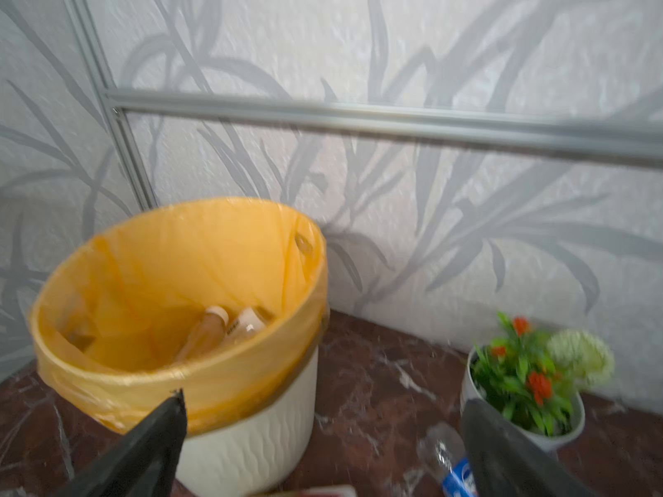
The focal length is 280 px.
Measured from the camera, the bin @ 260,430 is 26.7 cm away.
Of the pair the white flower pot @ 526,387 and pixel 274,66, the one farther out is pixel 274,66.
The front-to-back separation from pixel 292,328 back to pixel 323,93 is 22.6 cm.
